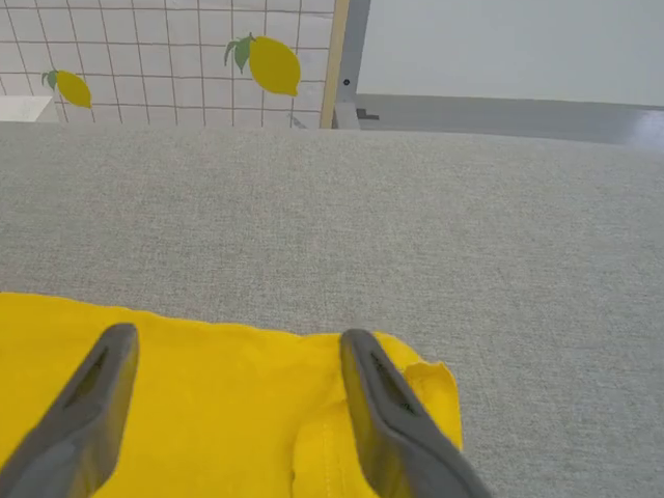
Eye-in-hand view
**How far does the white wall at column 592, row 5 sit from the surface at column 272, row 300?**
Approximately 98.9 cm.

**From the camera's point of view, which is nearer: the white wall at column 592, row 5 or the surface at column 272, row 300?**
The surface at column 272, row 300.

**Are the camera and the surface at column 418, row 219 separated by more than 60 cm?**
No.

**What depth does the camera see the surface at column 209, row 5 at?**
Approximately 75.6 cm.

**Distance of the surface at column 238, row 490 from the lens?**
Approximately 17.0 cm.

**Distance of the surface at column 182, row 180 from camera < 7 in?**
No.

